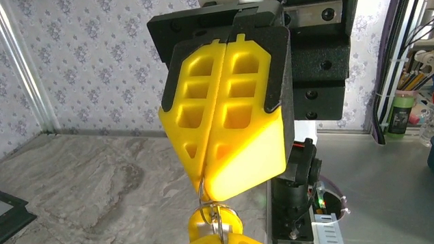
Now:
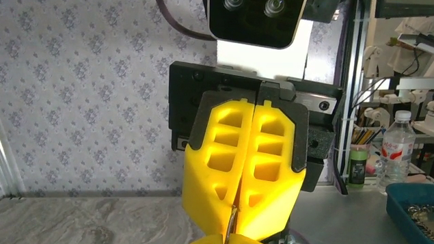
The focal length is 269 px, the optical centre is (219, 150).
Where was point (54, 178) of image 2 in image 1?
[85, 116]
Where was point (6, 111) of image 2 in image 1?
[35, 46]
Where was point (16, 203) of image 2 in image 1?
[53, 139]
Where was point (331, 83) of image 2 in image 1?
[384, 16]
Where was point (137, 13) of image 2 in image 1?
out of view
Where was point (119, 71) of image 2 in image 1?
[145, 2]
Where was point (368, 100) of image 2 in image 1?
[426, 36]
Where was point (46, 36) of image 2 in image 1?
out of view
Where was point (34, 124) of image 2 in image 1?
[63, 61]
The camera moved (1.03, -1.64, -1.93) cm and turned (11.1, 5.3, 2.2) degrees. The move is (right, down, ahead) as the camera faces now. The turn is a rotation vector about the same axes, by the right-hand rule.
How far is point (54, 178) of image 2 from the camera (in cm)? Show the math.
In image 1: (85, 116)
Lens distortion: small
Without the rotation = (85, 116) rotated by (-11.1, -5.3, -2.2) degrees = (53, 174)
Parallax in y = 174 − 178 = -4 px, too small to triangulate
Estimated depth ≈ 86.1 cm
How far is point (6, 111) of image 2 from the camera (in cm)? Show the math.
In image 1: (35, 46)
Lens distortion: small
Without the rotation = (35, 46) rotated by (-11.1, -5.3, -2.2) degrees = (4, 105)
Parallax in y = 105 − 111 = -6 px, too small to triangulate
Estimated depth ≈ 78.1 cm
